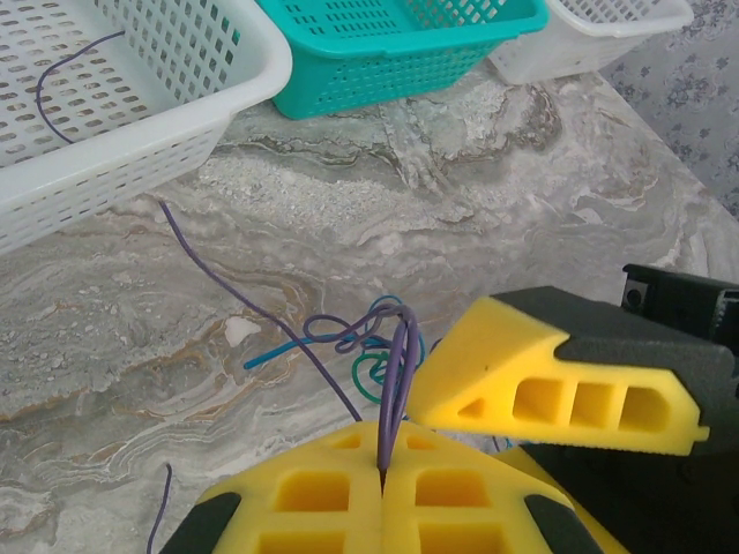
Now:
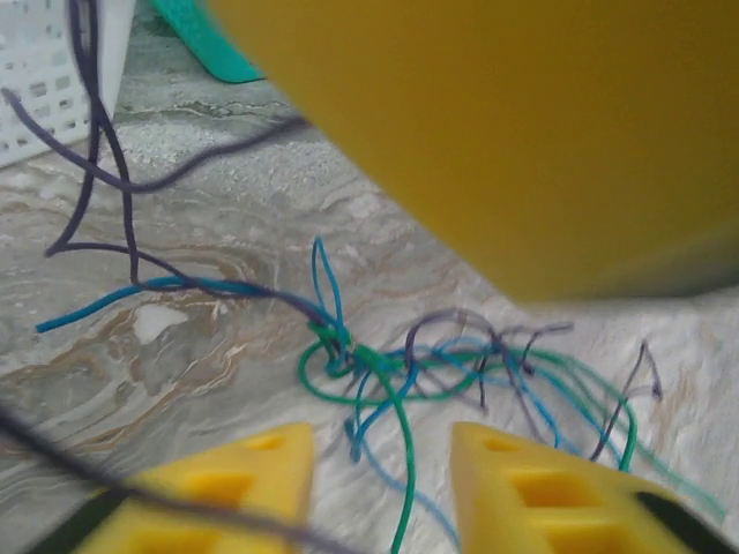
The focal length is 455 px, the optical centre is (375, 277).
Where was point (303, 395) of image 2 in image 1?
[337, 393]
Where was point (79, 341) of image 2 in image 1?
[189, 341]
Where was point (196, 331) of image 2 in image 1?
[267, 340]
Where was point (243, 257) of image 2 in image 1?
[299, 283]
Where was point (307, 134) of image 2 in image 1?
[351, 173]
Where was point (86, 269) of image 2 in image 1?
[190, 285]
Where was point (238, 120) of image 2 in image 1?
[298, 157]
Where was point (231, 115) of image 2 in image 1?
[293, 152]
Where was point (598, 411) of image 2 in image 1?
hidden
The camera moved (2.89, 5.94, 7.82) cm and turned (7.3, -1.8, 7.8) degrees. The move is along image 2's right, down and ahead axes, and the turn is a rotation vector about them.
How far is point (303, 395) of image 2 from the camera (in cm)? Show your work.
Match in image 1: (337, 393)
Lens distortion: small
With the camera's turn undone = (337, 393) rotated by (-7.3, 1.8, -7.8) degrees = (371, 460)
Parallax in x = 371 - 303 = 68 px
Pixels from centre = 371 - 375 = -4 px
Depth = (focal length * move right - pixels from centre * move ahead) / parallax = (455 * 2.89 - (-4) * 7.82) / 68 = (1314.95 - (-31.28)) / 68 = 1346.23 / 68 = 19.8 cm
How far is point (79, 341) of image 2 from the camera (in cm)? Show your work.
Match in image 1: (189, 341)
Lens distortion: small
With the camera's turn undone = (189, 341) rotated by (-7.3, 1.8, -7.8) degrees = (215, 425)
Parallax in x = 215 - 79 = 136 px
Pixels from centre = 215 - 375 = -160 px
Depth = (focal length * move right - pixels from centre * move ahead) / parallax = (455 * 2.89 - (-160) * 7.82) / 136 = (1314.95 - (-1251.2)) / 136 = 2566.15 / 136 = 18.9 cm
